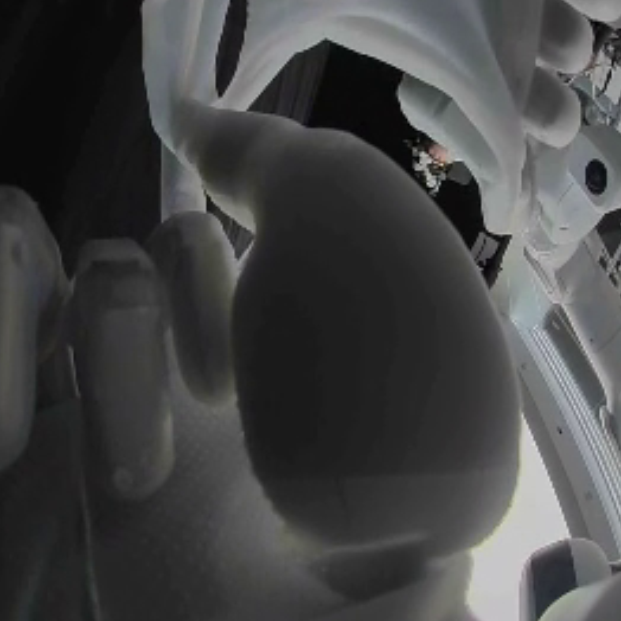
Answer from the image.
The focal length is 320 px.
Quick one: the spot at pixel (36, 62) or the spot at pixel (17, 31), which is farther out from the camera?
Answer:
The spot at pixel (36, 62)
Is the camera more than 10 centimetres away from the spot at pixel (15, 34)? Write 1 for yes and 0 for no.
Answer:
1
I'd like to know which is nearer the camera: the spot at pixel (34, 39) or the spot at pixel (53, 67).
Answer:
The spot at pixel (34, 39)
